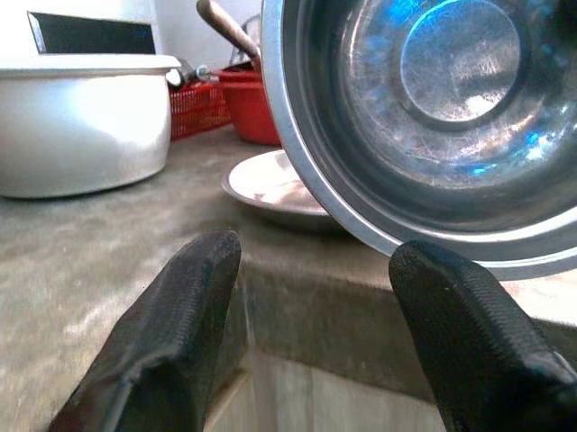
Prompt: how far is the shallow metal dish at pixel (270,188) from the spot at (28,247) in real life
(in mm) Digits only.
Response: 190

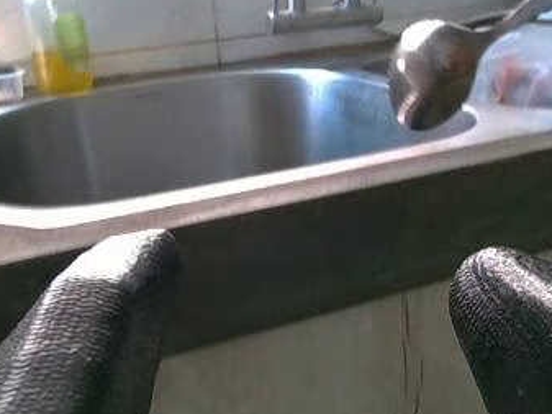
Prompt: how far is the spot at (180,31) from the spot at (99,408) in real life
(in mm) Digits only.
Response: 917

